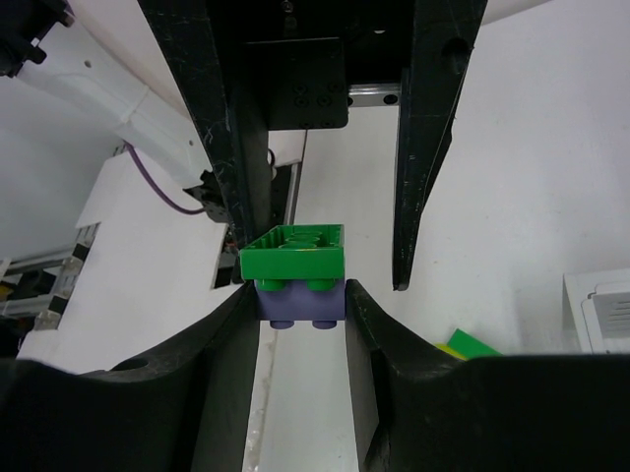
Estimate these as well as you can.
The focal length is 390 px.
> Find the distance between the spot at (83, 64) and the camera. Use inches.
13.9 inches.
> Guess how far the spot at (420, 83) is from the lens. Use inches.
4.6 inches.
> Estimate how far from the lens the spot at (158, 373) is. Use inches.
2.6 inches.
